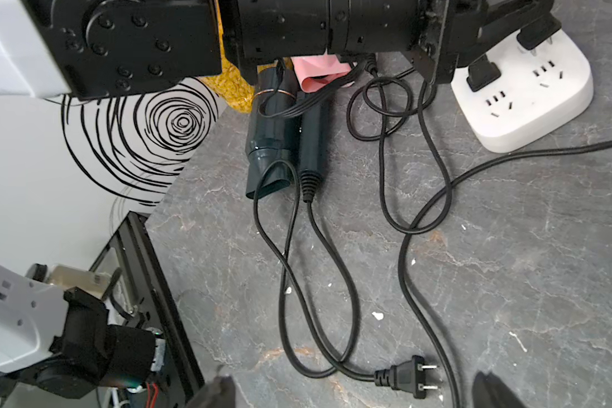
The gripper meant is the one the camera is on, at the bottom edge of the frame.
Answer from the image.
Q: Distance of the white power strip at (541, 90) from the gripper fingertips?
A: 281 mm in a straight line.
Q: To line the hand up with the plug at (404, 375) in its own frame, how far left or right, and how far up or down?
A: It's 37 mm right and 164 mm down.
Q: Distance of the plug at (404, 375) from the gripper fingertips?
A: 213 mm in a straight line.
